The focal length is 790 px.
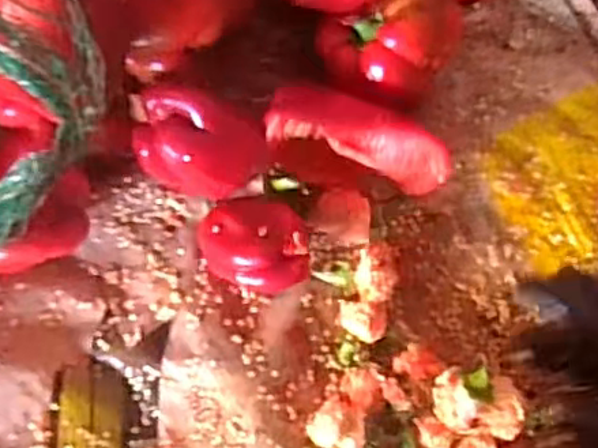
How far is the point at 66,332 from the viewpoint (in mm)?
555

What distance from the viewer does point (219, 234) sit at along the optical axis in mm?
531

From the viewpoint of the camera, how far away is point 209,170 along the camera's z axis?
52.6cm

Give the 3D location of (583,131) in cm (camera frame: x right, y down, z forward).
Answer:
(22.5, -7.3, 60.9)

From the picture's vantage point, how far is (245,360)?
55.2 centimetres

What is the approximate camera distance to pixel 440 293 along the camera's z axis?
587 millimetres

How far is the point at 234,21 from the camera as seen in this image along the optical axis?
58.9cm

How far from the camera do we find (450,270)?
0.588m

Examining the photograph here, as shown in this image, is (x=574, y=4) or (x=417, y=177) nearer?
(x=417, y=177)

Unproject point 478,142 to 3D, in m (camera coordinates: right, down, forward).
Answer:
(0.140, -0.064, 0.605)

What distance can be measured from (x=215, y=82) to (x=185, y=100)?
8.6 cm

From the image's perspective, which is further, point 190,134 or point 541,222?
point 541,222

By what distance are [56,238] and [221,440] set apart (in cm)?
17.5

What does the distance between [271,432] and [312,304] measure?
95mm

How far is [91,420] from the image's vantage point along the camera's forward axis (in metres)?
0.544

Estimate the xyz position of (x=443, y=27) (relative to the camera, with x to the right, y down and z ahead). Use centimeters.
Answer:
(10.4, -14.1, 56.2)

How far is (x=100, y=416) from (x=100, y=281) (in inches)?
3.70

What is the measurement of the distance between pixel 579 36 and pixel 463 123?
0.401 ft

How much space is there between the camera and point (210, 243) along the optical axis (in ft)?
1.754

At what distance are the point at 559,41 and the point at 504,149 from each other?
10.0 cm

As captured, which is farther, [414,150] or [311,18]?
[311,18]
